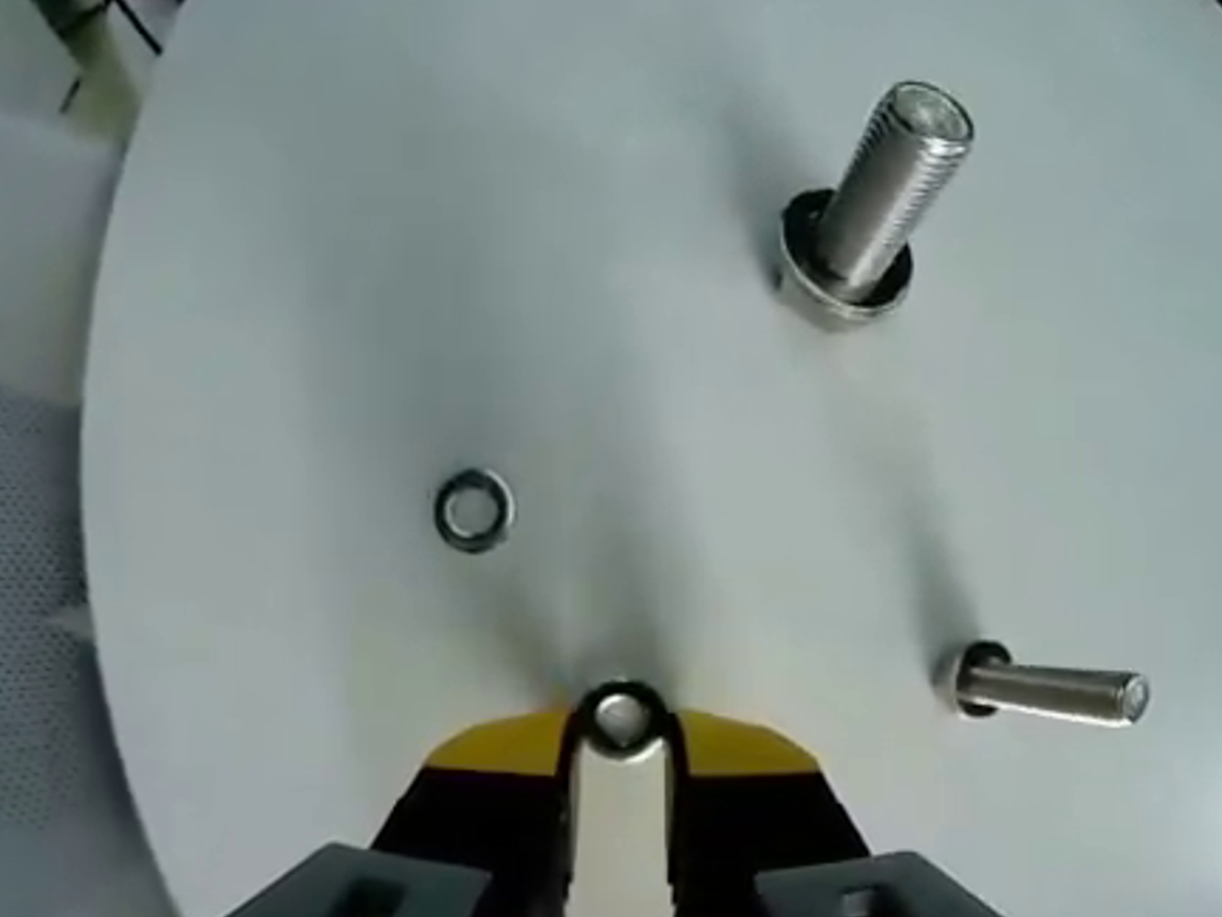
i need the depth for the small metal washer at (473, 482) 134 millimeters
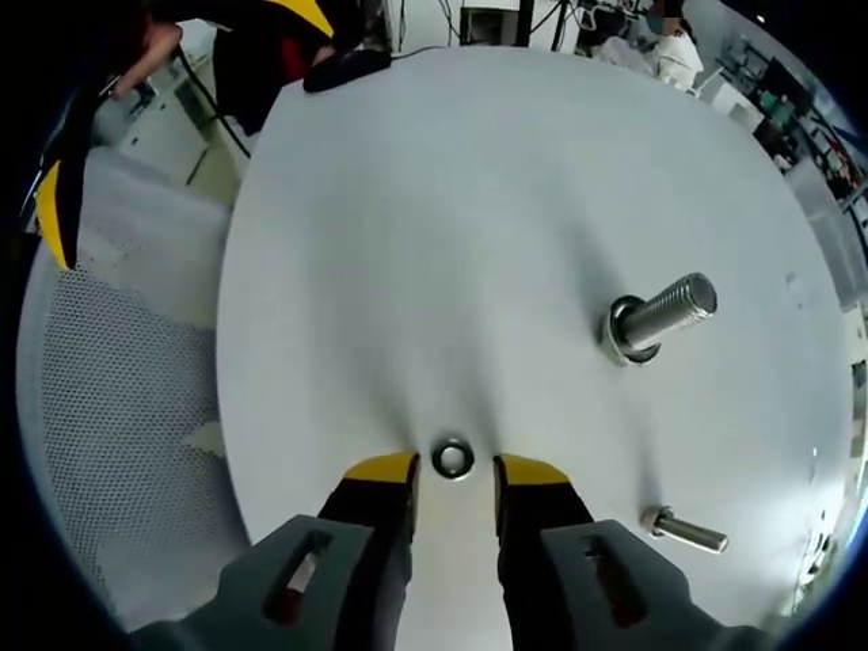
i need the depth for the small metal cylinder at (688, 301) 73 millimeters
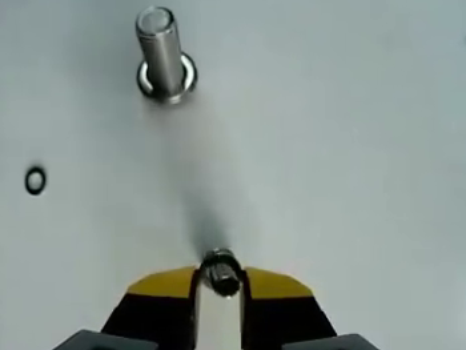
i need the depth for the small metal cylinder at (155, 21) 113 millimeters
